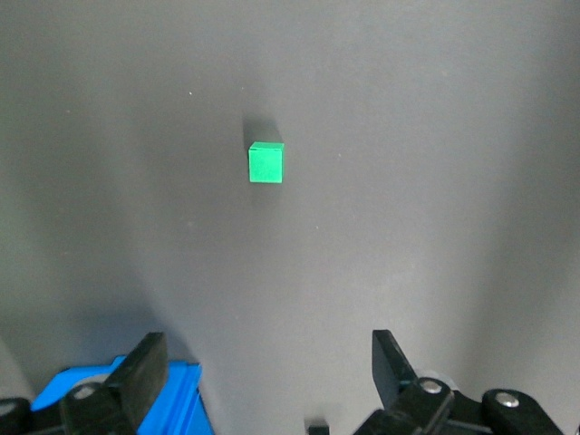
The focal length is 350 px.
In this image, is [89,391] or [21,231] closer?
[89,391]

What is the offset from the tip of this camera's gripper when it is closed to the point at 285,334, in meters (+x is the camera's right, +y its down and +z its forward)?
(0.000, 0.107, 0.360)

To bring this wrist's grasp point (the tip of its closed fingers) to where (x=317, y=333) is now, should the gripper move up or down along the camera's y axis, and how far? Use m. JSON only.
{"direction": "down", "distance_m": 0.105}

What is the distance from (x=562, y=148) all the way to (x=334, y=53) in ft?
0.901

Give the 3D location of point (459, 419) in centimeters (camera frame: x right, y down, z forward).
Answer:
(4.8, 5.7, 10.0)

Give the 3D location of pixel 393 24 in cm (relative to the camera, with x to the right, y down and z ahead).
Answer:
(10.0, -19.5, 34.6)

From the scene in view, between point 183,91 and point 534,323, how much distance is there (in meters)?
0.554

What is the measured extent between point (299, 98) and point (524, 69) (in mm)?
233

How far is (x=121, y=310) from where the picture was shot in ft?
1.711

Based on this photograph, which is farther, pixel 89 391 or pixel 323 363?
pixel 323 363

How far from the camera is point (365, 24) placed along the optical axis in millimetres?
348

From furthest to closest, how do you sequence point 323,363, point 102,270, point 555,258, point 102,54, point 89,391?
1. point 323,363
2. point 102,270
3. point 555,258
4. point 102,54
5. point 89,391

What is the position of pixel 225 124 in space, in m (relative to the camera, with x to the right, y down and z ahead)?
(-0.077, -0.110, 0.400)

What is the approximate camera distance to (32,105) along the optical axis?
401 millimetres

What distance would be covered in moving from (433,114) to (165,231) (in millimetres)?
356

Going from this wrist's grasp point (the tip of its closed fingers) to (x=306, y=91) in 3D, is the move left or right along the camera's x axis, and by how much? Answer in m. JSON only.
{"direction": "right", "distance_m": 0.025}

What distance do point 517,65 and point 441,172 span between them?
0.128 metres

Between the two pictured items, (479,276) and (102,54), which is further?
(479,276)

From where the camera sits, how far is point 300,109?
1.275 ft

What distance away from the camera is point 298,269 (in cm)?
47.5

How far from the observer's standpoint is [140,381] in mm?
125

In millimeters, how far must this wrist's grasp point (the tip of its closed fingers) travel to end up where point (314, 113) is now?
292

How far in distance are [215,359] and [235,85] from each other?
1.340ft

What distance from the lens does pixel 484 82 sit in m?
0.364

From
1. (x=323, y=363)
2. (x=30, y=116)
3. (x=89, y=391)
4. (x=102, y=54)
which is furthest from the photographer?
(x=323, y=363)

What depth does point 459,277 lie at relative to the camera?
46.8cm

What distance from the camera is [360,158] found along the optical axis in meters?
0.408
